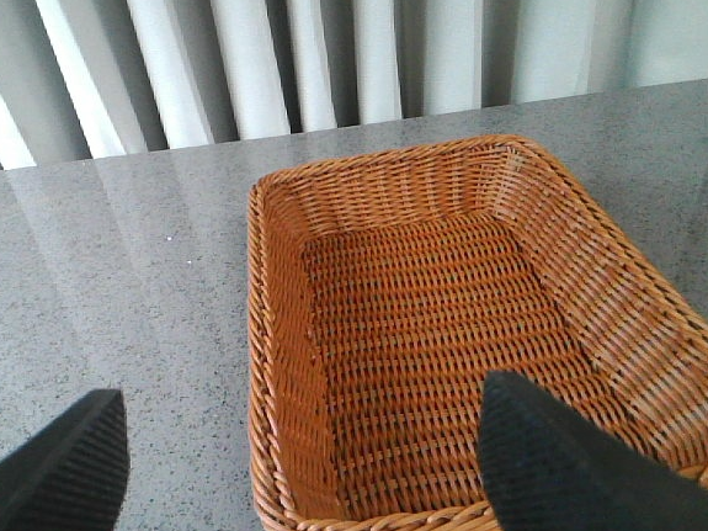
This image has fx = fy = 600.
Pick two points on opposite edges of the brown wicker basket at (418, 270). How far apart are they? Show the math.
Real size ≈ 23.9 cm
Edges: (251, 375), (688, 306)
Size in the image = √((688 - 251)² + (375 - 306)²) = 442 px
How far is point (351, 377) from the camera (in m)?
0.39
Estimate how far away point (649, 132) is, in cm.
62.5
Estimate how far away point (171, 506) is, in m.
0.34
